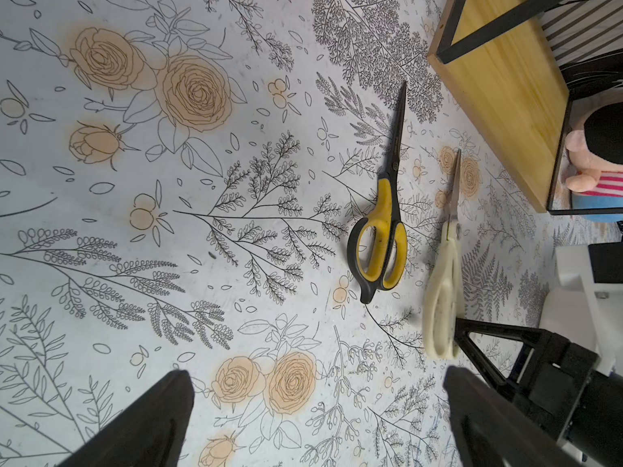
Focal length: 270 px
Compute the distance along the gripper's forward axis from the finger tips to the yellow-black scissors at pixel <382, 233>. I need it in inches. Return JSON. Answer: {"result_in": 5.0}
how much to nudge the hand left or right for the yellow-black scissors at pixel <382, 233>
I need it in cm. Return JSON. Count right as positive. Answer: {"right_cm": 5.5}
